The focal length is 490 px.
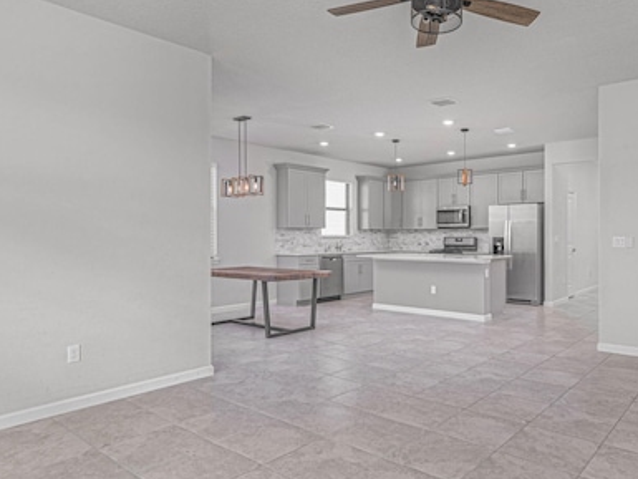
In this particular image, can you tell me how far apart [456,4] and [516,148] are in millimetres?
6448

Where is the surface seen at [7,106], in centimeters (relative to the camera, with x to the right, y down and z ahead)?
(-192, -84, 333)

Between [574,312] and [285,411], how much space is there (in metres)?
5.57

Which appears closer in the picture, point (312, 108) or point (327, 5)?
point (327, 5)

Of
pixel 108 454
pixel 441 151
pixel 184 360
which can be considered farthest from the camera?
pixel 441 151

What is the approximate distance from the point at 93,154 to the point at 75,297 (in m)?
0.99

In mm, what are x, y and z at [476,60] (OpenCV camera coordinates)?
(1386, -1568, 4085)

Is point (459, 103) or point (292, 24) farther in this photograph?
point (459, 103)

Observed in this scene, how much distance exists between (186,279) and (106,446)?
4.79ft

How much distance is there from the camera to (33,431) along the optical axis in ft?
10.7

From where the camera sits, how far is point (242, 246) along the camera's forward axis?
27.2 ft

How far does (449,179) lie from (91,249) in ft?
23.9

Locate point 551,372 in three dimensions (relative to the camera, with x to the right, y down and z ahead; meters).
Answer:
(2.03, 1.15, 4.04)

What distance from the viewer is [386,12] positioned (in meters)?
3.28

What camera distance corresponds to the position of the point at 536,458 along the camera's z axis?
8.23 ft

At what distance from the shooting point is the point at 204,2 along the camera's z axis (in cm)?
329

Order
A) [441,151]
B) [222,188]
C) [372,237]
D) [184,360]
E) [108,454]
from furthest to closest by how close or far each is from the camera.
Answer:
[372,237] > [441,151] > [222,188] > [184,360] > [108,454]

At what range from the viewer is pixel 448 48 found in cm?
388

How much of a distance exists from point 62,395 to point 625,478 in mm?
3465

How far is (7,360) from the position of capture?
3354 mm

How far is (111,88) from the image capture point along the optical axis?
12.3 ft

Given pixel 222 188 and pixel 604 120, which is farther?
pixel 222 188

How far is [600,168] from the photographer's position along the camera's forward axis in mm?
4622
